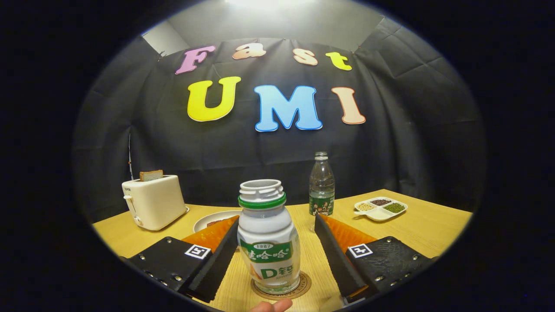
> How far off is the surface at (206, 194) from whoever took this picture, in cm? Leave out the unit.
60.6
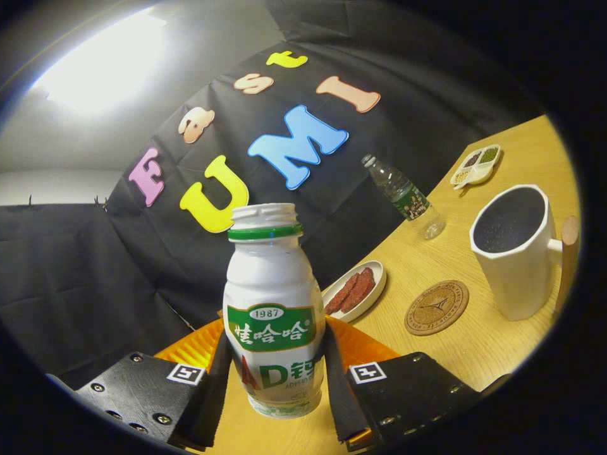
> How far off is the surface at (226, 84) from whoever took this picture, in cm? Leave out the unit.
83.4
